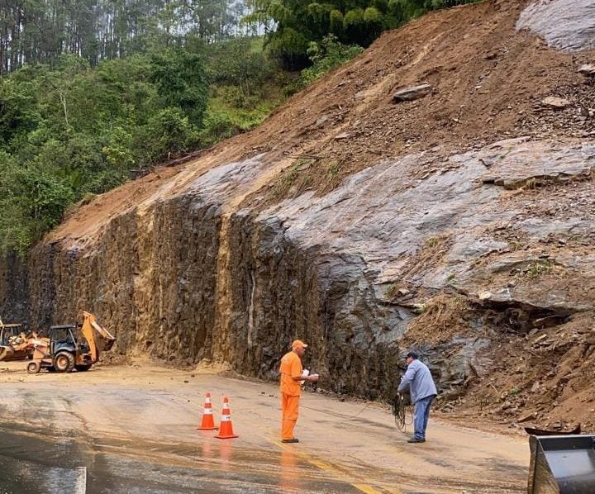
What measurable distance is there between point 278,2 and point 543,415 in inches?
1557

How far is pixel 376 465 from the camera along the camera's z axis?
903cm

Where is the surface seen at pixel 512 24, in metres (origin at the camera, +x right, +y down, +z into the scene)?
(7.09, -7.33, 24.86)

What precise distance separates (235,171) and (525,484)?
20.4 m

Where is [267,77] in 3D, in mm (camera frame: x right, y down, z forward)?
(-2139, -12044, 53562)

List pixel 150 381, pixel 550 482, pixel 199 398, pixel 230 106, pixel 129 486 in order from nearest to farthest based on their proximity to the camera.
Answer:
pixel 550 482
pixel 129 486
pixel 199 398
pixel 150 381
pixel 230 106

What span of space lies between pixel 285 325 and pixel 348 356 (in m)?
3.60

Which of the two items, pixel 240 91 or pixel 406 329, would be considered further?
pixel 240 91

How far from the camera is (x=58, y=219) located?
39625 millimetres

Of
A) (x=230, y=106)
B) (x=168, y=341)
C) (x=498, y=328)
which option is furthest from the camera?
(x=230, y=106)

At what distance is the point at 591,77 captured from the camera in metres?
20.5

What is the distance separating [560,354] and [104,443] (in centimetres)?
751

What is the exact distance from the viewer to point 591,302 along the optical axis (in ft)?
43.2

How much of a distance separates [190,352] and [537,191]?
1296 centimetres

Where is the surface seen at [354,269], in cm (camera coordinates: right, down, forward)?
(129, 52, 1719)

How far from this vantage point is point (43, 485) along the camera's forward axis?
7859 mm

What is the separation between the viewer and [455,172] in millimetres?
18562

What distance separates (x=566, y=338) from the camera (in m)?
12.9

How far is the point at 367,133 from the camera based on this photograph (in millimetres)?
23297

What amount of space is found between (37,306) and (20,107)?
2315 cm

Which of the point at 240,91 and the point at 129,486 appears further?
the point at 240,91

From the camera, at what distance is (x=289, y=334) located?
19.5 m

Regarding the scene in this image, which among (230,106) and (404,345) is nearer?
(404,345)
